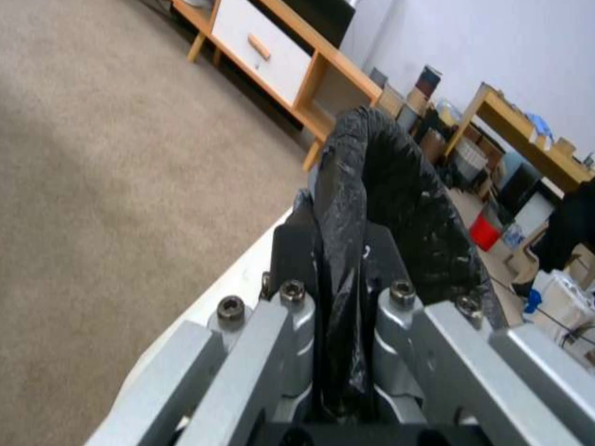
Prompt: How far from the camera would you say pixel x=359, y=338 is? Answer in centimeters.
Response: Roughly 9.1 cm from the viewpoint.

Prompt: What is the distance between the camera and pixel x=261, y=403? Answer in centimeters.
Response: Estimated at 6.5 cm.

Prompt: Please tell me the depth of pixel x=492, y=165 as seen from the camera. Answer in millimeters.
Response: It's 3792 mm away.

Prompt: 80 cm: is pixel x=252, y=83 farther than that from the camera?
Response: Yep

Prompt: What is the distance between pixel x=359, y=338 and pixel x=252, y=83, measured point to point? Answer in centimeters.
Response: It comes to 186.2 cm.

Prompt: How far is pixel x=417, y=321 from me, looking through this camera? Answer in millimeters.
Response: 79 mm from the camera.

